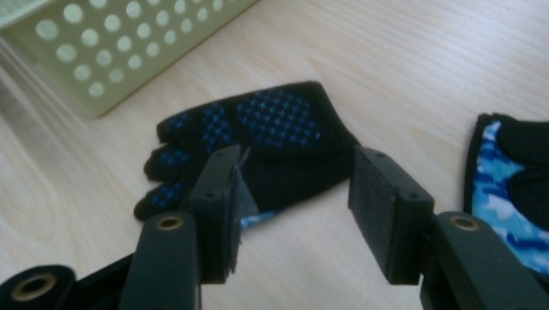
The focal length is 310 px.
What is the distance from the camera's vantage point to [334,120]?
191mm

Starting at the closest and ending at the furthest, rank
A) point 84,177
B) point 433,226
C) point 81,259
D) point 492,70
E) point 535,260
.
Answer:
point 433,226, point 535,260, point 81,259, point 84,177, point 492,70

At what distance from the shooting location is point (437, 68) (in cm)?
21.6

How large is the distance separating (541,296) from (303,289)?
11.6 centimetres

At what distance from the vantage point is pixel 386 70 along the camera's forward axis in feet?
0.713

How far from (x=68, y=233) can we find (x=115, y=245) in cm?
3.0

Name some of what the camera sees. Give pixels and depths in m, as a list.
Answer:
- camouflage glove [522,192]: 0.161 m
- soft black glove [252,140]: 0.183 m

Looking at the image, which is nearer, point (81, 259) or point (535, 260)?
point (535, 260)

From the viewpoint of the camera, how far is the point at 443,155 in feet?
0.605

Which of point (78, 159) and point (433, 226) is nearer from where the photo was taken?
point (433, 226)

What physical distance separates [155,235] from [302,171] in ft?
0.387

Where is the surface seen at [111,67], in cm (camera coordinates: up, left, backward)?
(5.5, 10.2, -19.0)

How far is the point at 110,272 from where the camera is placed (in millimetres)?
62

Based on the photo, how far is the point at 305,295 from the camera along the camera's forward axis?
153 millimetres

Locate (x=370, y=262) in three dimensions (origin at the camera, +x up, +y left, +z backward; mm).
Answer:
(-54, -49, -159)

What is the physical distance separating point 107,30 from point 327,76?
14.1cm

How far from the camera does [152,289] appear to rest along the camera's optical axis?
2.02 inches

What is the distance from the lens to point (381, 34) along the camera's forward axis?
0.768 feet
